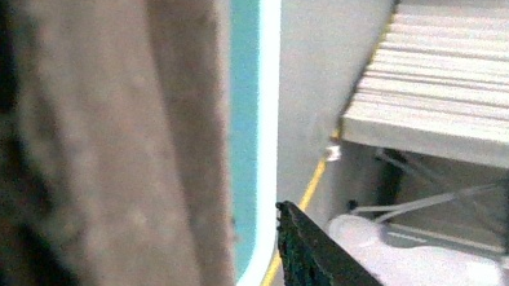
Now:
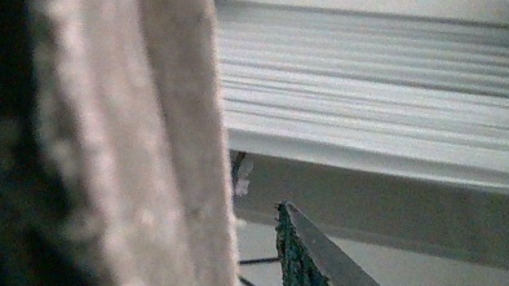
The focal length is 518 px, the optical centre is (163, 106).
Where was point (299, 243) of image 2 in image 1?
on the gripper
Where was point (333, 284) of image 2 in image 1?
on the gripper
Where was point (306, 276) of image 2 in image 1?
on the gripper
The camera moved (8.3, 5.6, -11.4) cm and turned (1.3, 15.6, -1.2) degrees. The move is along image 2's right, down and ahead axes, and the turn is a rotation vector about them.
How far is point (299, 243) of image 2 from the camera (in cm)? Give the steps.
In image 1: it moves with the camera, so can't triangulate
Estimated depth ~ 8.5 cm
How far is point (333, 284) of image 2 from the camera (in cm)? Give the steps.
In image 1: it moves with the camera, so can't triangulate
Estimated depth ~ 7.5 cm
